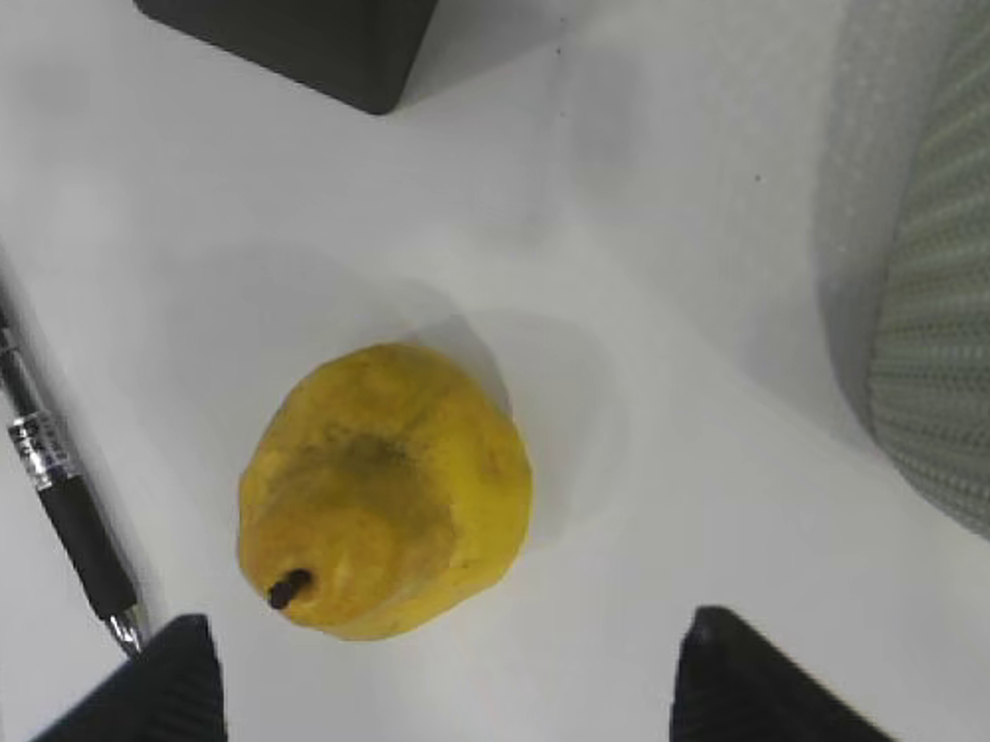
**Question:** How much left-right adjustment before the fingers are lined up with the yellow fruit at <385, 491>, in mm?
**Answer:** 11 mm to the left or so.

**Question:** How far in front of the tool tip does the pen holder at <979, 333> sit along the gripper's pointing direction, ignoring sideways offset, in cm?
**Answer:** 9.2 cm from the fingertips.

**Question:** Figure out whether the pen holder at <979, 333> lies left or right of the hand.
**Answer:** Right.

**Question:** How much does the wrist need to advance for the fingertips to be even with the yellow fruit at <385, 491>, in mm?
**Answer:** Looks like 77 mm.

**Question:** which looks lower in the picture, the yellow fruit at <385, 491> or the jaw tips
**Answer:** The jaw tips are lower in the picture.

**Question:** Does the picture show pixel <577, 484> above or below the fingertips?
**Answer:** Pixel <577, 484> appears above the fingertips in the picture.

